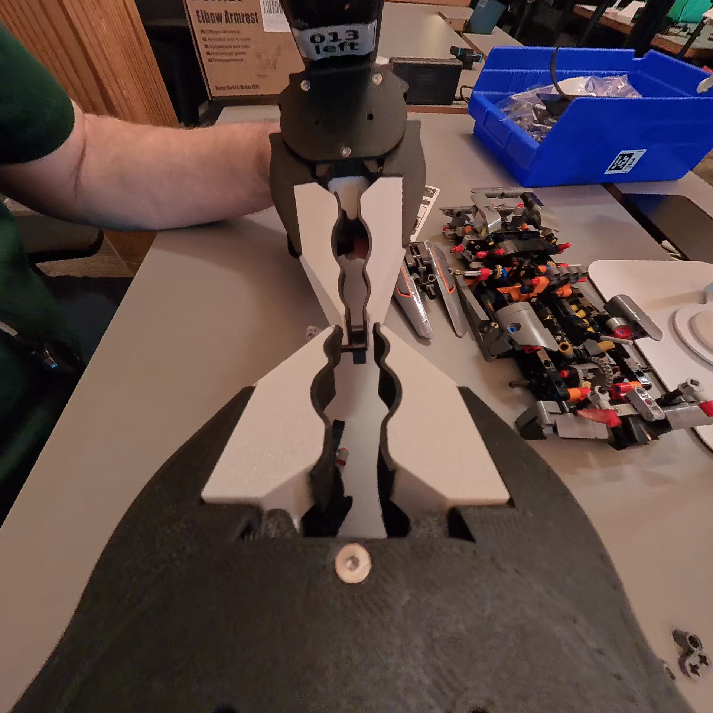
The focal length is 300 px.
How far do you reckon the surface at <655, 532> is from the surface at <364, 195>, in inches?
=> ~10.8 inches
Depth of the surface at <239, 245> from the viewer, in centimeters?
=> ~32.1 centimeters
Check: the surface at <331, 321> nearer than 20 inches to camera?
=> yes
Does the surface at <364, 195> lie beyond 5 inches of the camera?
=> yes
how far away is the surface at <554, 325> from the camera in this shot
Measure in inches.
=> ~9.1 inches
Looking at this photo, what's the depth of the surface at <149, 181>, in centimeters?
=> ~28.5 centimeters
